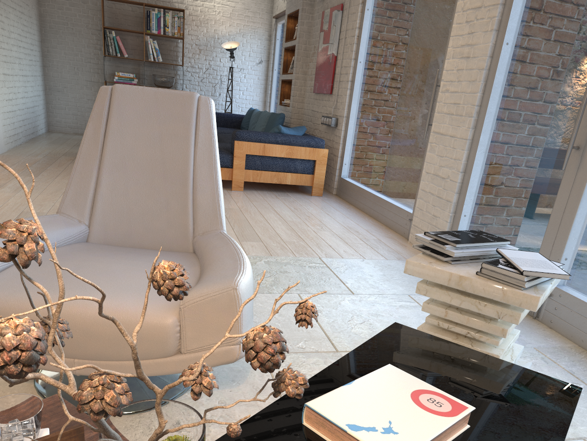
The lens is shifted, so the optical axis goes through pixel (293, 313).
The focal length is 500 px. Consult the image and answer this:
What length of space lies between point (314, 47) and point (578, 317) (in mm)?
5613

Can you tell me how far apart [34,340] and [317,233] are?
397 cm

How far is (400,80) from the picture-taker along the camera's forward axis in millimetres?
4620

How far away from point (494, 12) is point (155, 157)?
2573 mm

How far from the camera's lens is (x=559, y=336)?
107 inches

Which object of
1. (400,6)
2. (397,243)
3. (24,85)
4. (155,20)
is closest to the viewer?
(397,243)

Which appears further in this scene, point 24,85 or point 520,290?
point 24,85

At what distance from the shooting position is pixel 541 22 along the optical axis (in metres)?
2.95

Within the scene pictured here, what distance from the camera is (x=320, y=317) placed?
2592mm

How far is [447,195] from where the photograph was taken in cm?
371

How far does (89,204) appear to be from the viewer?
6.46 feet

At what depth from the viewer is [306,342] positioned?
90.7 inches

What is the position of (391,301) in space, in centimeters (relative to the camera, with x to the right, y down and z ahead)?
(57, -7, 291)

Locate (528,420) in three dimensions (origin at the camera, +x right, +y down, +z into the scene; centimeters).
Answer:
(59, 27, 126)

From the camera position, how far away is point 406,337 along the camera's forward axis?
1.64 meters

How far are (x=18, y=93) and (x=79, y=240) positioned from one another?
21.2 ft

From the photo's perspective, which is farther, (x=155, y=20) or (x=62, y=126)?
(x=62, y=126)

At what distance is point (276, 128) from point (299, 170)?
1.74ft

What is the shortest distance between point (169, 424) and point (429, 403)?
73 cm

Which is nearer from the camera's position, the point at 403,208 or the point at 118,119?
the point at 118,119

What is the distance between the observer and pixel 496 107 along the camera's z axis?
334cm

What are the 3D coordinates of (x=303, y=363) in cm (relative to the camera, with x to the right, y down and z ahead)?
(4, 21, 212)

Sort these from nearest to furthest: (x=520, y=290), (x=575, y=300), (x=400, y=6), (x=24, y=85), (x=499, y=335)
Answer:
1. (x=520, y=290)
2. (x=499, y=335)
3. (x=575, y=300)
4. (x=400, y=6)
5. (x=24, y=85)
